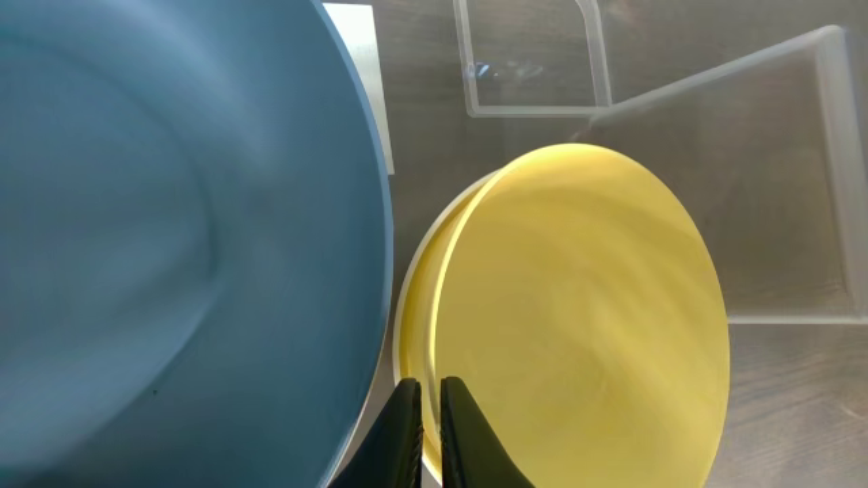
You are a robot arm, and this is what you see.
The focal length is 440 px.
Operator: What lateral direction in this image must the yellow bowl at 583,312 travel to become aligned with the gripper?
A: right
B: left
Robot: B: left
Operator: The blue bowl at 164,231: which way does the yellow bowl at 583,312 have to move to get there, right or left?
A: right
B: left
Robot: B: left
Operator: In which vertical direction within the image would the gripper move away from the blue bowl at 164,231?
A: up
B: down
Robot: B: down
